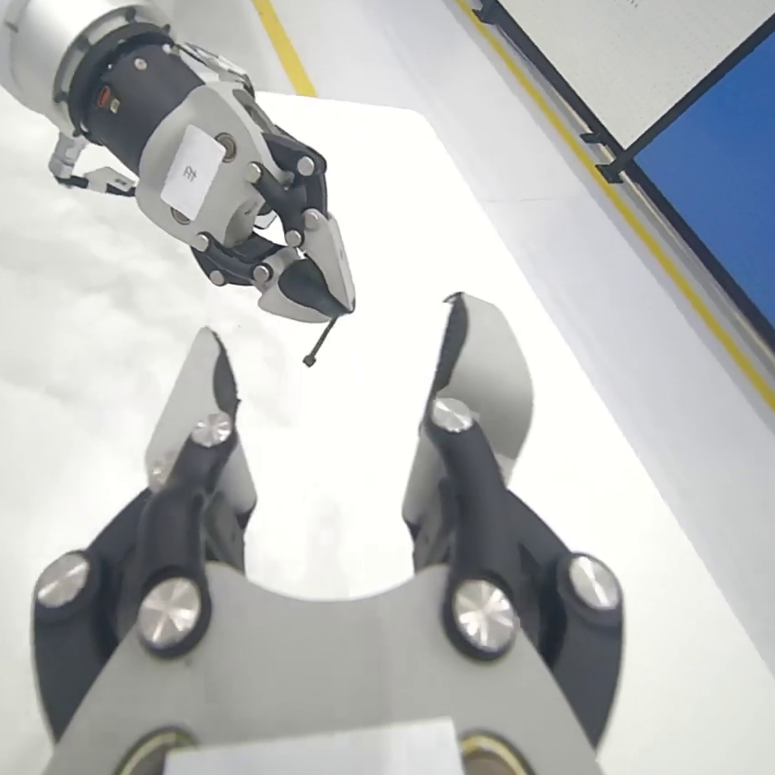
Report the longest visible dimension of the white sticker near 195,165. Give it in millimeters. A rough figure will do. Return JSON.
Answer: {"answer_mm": 37}
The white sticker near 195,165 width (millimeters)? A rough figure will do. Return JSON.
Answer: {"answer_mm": 21}
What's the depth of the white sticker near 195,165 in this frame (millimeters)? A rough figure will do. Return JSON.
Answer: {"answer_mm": 184}
